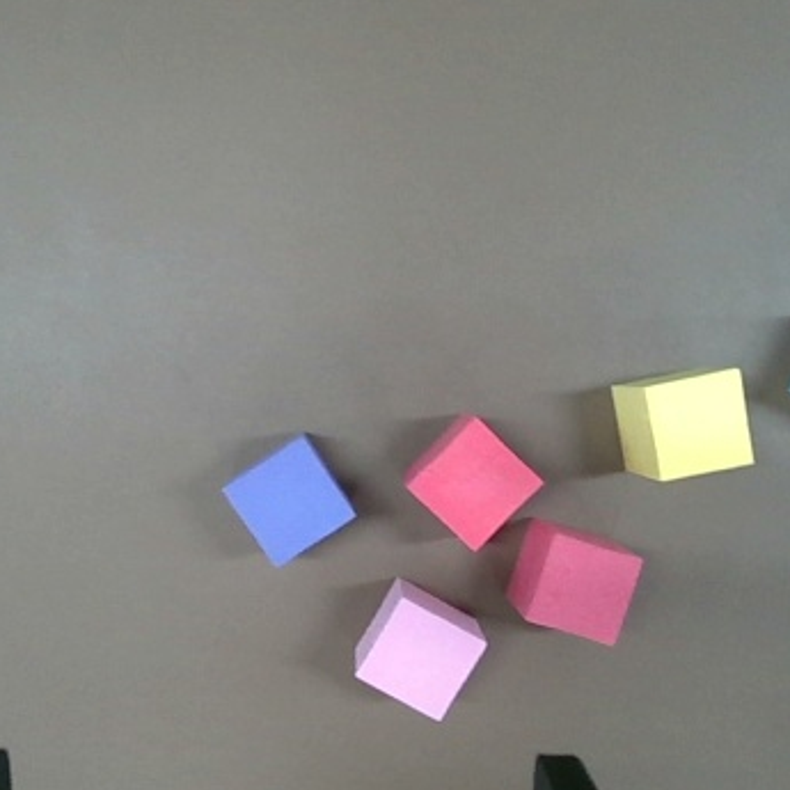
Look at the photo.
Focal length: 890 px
How wide does the light blue block seen at [287, 500] measure in centimetres?
Answer: approx. 6.0 centimeters
Is the pink block seen at [420, 649]'s width under 3 centimeters? Return a boolean.
Answer: false
Tell me the distance from the viewpoint to the light blue block seen at [287, 500]. In centimetres, please.
Answer: approx. 55.0 centimeters
